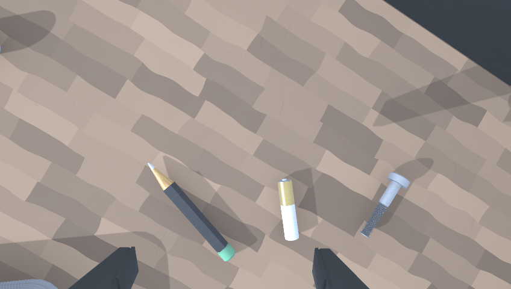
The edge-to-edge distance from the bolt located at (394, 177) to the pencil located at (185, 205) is 10 cm.
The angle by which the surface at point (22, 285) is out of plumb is 0 degrees.
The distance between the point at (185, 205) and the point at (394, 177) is 15 cm.
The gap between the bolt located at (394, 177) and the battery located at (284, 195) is 5 cm.
